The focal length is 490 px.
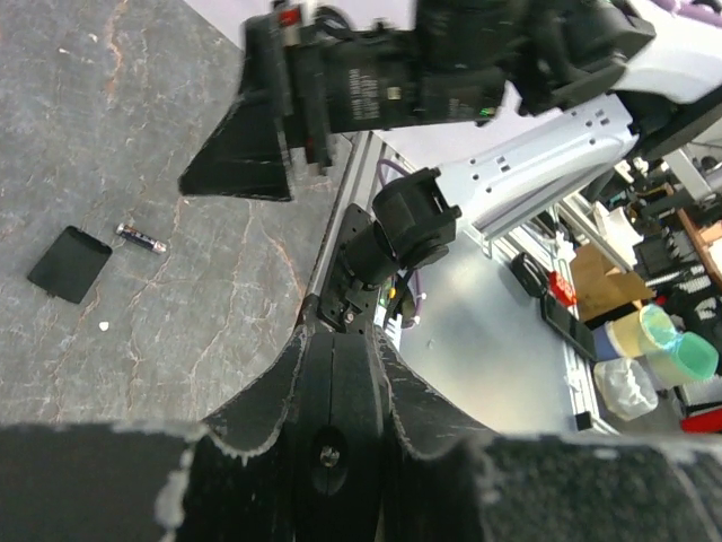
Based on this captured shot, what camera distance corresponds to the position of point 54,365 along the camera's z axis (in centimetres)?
32.2

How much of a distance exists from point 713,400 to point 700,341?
1.33 metres

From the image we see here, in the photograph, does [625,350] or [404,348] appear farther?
[625,350]

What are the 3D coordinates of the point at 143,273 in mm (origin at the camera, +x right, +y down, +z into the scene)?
(-183, 2, 402)

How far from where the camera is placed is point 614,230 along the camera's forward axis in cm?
137.5

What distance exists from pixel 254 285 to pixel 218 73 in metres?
0.30

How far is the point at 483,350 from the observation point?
700mm

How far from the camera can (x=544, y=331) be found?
869mm

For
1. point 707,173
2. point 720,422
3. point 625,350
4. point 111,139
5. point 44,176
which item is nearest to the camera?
point 44,176

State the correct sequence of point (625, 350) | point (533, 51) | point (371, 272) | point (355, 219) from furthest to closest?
point (625, 350) → point (355, 219) → point (371, 272) → point (533, 51)

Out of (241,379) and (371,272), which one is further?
(371,272)

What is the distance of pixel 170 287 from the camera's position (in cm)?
41.3

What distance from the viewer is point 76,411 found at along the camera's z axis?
318mm

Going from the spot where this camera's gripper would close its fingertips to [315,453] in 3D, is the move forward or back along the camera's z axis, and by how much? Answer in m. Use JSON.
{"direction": "back", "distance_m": 0.072}

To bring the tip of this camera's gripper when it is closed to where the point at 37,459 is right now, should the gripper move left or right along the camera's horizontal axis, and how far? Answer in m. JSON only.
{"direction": "left", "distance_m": 0.016}

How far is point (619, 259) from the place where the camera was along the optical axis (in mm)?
1380

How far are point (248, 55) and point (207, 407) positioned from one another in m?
0.27

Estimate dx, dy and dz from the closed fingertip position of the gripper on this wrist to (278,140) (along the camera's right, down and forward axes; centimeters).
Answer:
(-4.2, -9.6, 13.4)

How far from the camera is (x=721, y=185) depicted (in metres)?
0.85

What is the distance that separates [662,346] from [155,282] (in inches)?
109.53

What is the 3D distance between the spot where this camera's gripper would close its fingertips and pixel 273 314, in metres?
0.34

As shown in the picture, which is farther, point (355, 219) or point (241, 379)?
point (355, 219)

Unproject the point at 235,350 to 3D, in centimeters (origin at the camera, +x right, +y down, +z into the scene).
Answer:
(-11.2, 7.0, 42.6)

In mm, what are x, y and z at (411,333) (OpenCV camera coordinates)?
(61, 78, 606)

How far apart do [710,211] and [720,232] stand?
151mm

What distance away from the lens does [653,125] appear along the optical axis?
463mm

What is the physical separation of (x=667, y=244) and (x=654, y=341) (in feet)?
4.97
